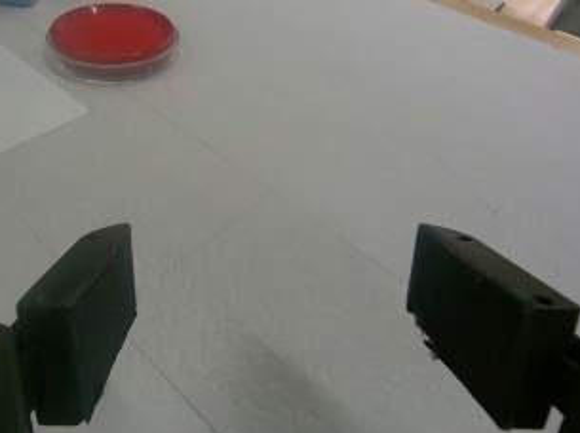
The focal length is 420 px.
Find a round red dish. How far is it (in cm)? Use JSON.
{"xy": [113, 38], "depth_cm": 25.1}
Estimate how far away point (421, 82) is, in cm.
27.1
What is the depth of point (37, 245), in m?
0.163
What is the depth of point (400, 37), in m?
0.313
